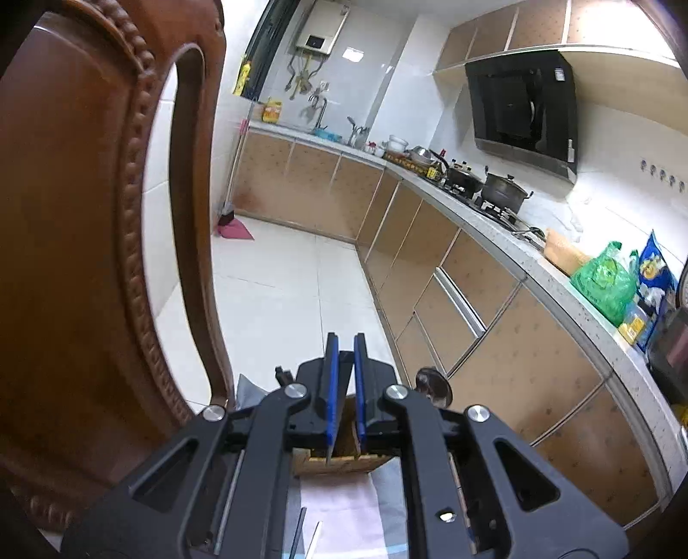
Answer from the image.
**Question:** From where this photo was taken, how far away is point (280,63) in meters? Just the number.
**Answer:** 1.80

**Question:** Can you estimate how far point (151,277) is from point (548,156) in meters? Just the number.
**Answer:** 1.90

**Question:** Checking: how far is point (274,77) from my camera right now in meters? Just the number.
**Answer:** 1.88

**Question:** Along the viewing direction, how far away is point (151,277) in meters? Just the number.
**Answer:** 0.84

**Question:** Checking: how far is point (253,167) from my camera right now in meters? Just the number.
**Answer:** 1.88

